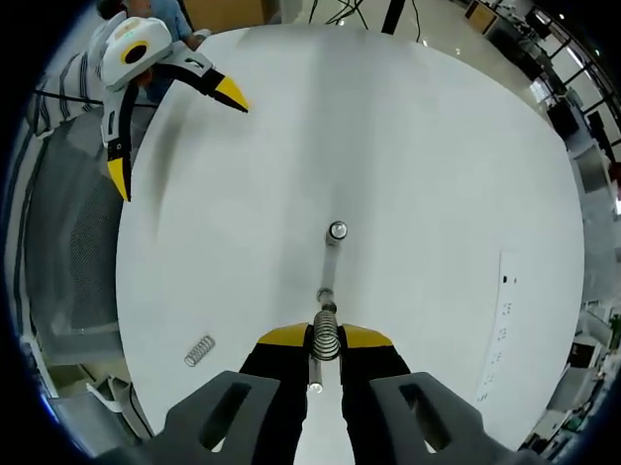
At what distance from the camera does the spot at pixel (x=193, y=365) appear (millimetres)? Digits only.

194

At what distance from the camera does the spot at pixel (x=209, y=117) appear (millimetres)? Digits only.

237

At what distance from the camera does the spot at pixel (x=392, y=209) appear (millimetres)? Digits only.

219

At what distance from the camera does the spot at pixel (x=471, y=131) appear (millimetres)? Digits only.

237

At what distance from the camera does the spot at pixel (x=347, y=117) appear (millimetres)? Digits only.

235

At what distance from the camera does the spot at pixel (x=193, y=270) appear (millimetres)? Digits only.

210

